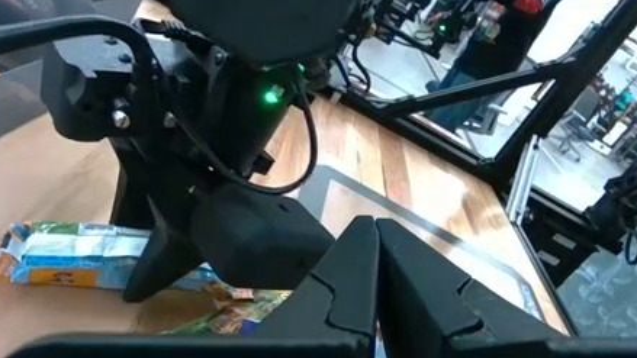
### From where the camera sits, does the surface at column 389, row 338 lie nearer than the surface at column 10, row 218? Reply YES or NO.
YES

### Estimate, in the real 3D scene, the distance from the surface at column 517, row 276 to the surface at column 473, row 306. Use a full sentence.
In the real scene, the surface at column 517, row 276 and the surface at column 473, row 306 are separated by 56.0 centimeters, point to point.

### I want to know how far the surface at column 517, row 276 is from the camera. Use a full sentence.
Relative to the camera, the surface at column 517, row 276 sits at a depth of 56.8 centimeters.

### how much further is the surface at column 559, row 70 than the surface at column 155, row 267 from the cam
Use a full sentence.
Relative to the surface at column 155, row 267, the surface at column 559, row 70 is further back by 50.2 centimeters.

### Say whether the surface at column 473, row 306 is located less than 3 centimeters from the camera that shot this. Reply YES or NO.
NO

### How far would I have to move to get from the surface at column 559, row 70 to the surface at column 10, row 218 in a straight line? Use a full sentence.
A string stretched from the surface at column 559, row 70 to the surface at column 10, row 218 would measure 76.4 centimeters.

### How far is the surface at column 155, row 267 from the surface at column 398, row 192? Use a full sentence.
The distance separating the surface at column 155, row 267 and the surface at column 398, row 192 is roughly 40.6 centimeters.

